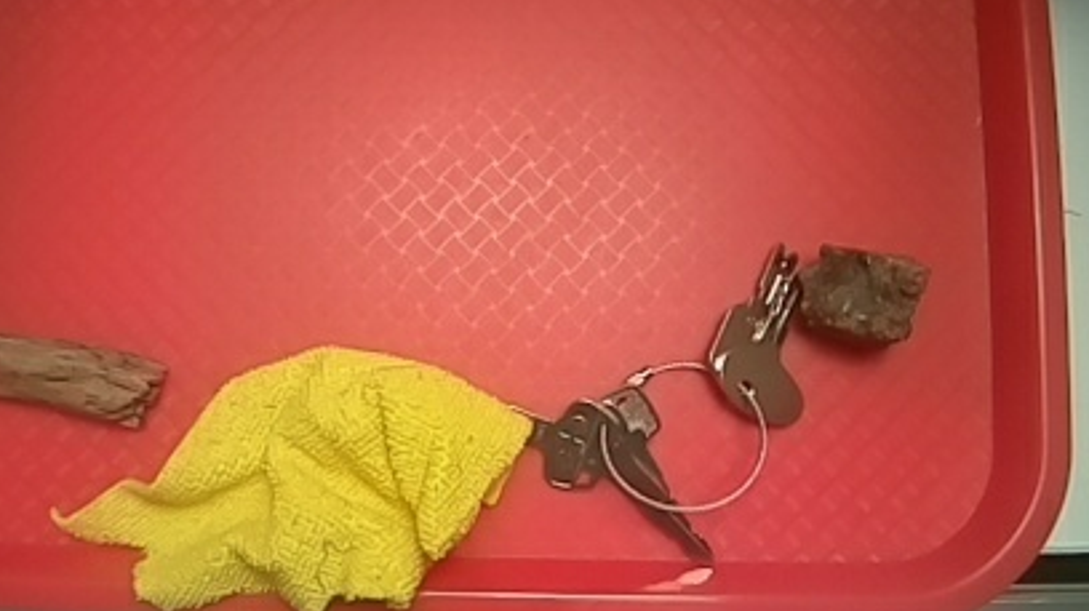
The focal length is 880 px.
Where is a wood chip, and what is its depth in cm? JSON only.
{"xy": [65, 380], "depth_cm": 28.1}
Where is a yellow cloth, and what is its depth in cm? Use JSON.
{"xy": [318, 481], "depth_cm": 26.3}
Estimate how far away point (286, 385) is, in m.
0.272
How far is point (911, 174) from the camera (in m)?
0.289
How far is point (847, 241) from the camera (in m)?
0.286
